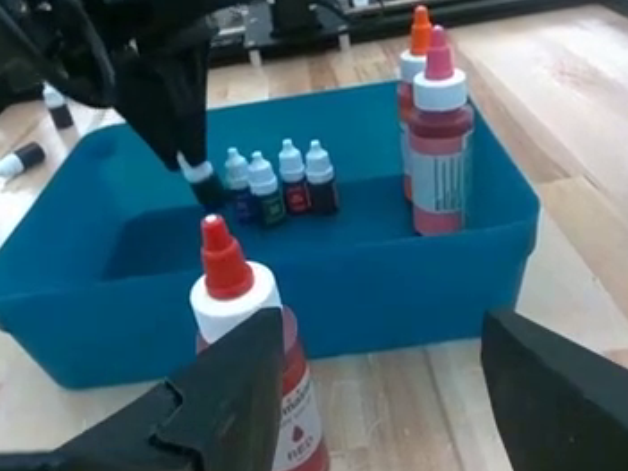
### Is the blue bin at (108, 285) leftward or rightward of the gripper?
Left

### how far to the red bottle at (442, 117) from the fingertips
Give it in mm.
211 millimeters

### How far ahead of your fingertips is the blue bin at (108, 285), counting only the way the gripper faces, in mm?
118 millimeters

